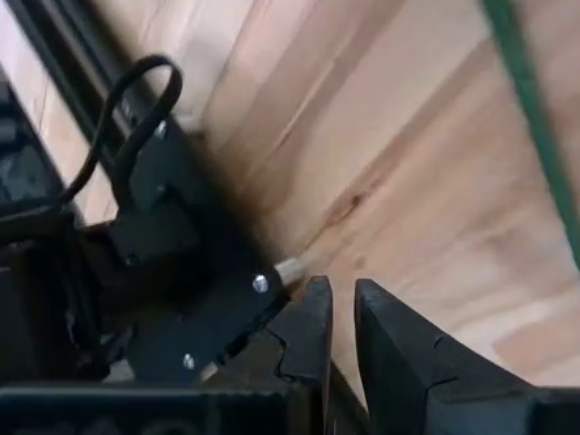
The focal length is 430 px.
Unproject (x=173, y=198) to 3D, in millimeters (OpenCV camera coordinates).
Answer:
(-66, -11, 245)

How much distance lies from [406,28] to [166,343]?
21.4 centimetres

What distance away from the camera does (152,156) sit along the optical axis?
25.1 cm

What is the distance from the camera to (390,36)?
0.522ft

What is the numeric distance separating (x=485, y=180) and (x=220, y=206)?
0.132 meters

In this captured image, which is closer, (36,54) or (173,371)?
(173,371)

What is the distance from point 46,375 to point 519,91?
192mm

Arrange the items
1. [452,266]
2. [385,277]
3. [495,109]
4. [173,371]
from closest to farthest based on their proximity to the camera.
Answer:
[495,109], [452,266], [385,277], [173,371]

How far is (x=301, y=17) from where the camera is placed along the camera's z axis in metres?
0.185

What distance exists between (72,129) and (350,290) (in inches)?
9.74

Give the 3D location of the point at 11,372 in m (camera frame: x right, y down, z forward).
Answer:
(-0.096, 0.054, 0.148)

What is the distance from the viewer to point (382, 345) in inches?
3.06

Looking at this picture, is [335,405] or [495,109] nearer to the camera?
[495,109]

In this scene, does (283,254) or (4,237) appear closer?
(4,237)

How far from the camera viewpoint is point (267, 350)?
0.068 metres

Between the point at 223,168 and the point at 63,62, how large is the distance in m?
0.162

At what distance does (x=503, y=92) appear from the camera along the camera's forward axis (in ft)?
0.455

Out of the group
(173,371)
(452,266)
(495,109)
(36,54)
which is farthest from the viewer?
(36,54)

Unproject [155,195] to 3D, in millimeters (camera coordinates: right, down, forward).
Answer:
(-79, -13, 254)

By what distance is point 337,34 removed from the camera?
0.174 metres

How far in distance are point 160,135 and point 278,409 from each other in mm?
229

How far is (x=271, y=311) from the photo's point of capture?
21.6cm

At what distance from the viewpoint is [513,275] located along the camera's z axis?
14.9cm
